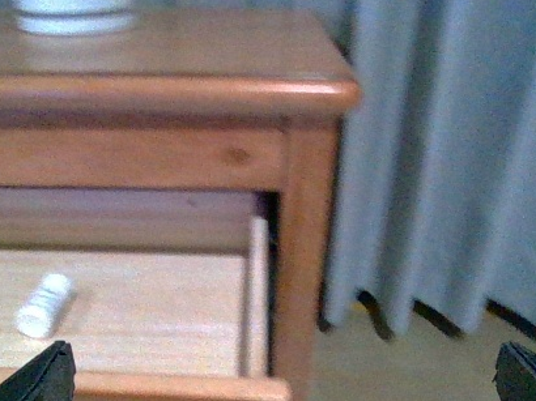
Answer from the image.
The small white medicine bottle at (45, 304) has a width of 1.4 in.
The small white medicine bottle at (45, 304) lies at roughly 17.5 in from the camera.
